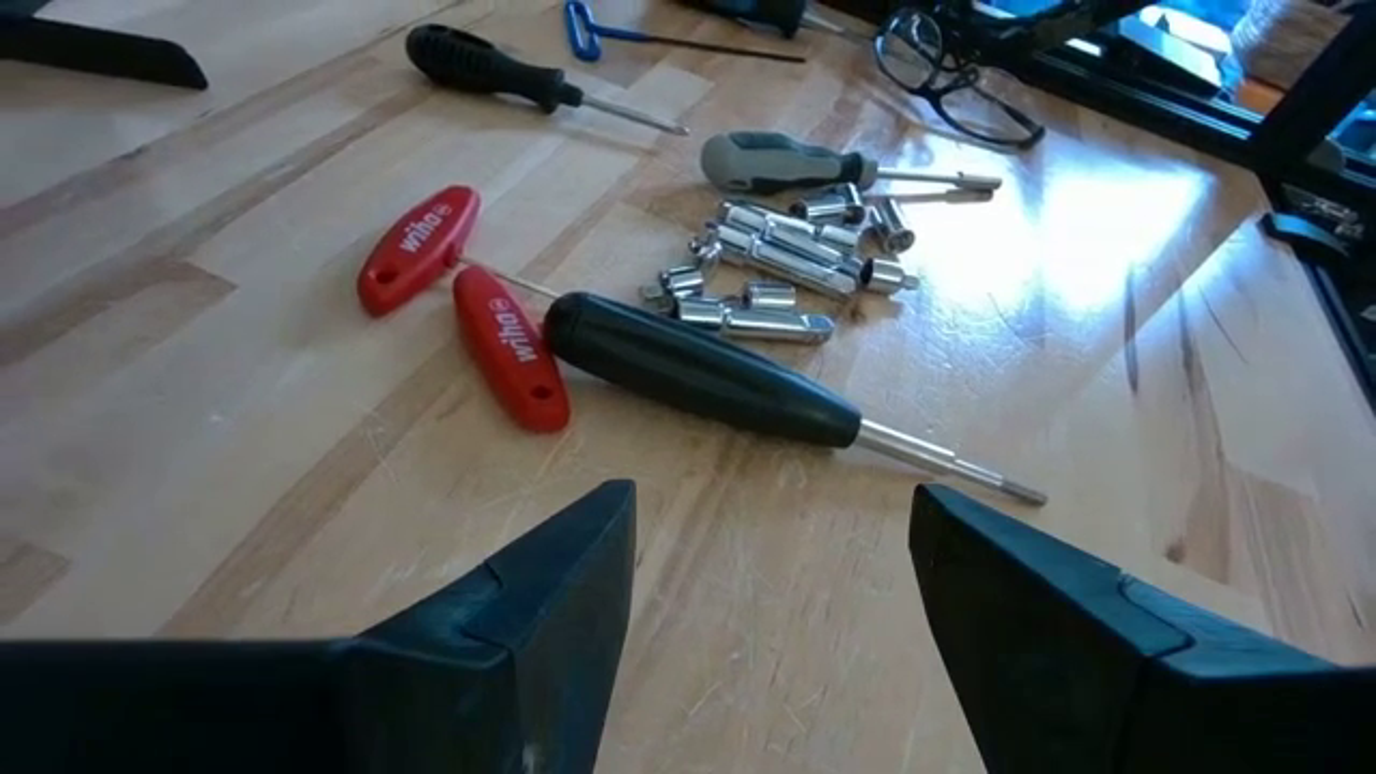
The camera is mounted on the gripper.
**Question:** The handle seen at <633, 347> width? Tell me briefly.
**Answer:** Around 2.9cm across.

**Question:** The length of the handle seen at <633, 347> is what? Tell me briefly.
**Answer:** About 12.0cm, I think.

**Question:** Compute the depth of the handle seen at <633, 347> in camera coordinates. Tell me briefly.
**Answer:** Maybe 24.4cm.

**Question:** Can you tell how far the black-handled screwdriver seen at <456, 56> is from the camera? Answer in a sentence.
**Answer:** I'd say 36.4cm.

